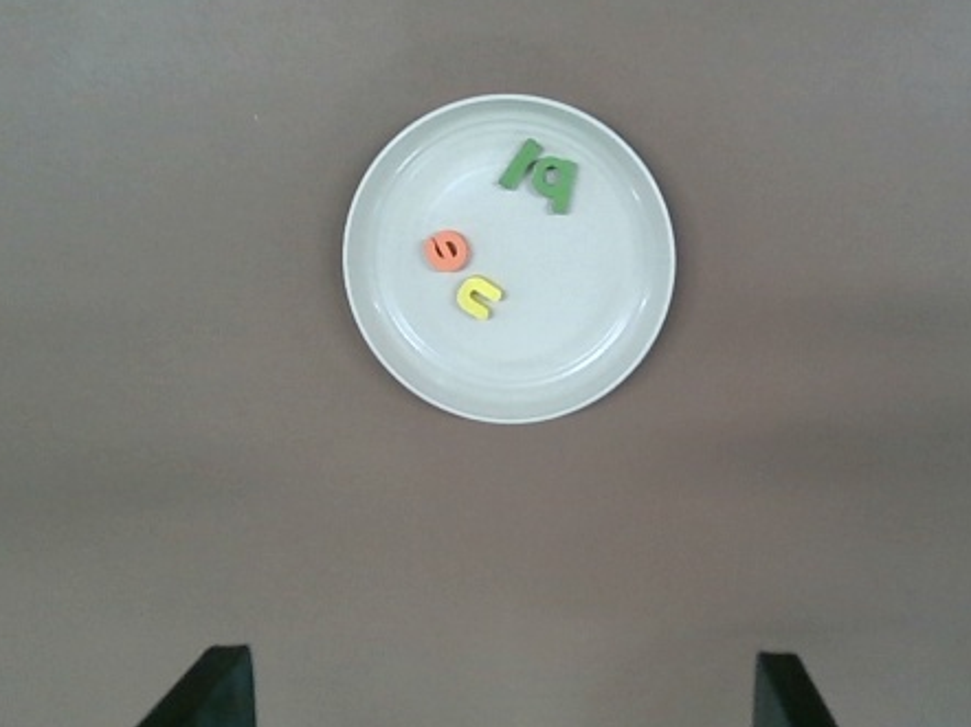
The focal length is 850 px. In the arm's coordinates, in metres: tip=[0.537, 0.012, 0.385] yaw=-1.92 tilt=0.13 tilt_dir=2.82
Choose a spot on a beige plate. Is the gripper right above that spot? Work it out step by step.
Beige plate: pixel (585, 304)
Going straight down, the gripper lands at: (541, 304)
Offset right in the picture ≈ 0.028 m
Offset up in the picture ≈ 0.000 m
Picture right, in the arm's axes = (cos(yaw), sin(yaw)) = (cos(-1.92), sin(-1.92)) = (-0.342, -0.940)
Picture up, in the arm's axes = (-sin(yaw), cos(yaw)) = (0.940, -0.342)
Move = offset right × picture right + offset up × picture up = 0.028 × (-0.342, -0.940) + 0.000 × (0.940, -0.342) = (-0.010, -0.026) m
New position = tip + move = (0.537, 0.012) + (-0.010, -0.026) = (0.527, -0.014) m
Distance to move = √((-0.010)² + (-0.026)²) = 0.028 m
Lined up (within 0.02 m)? 0.028 ≥ 0.02, so no
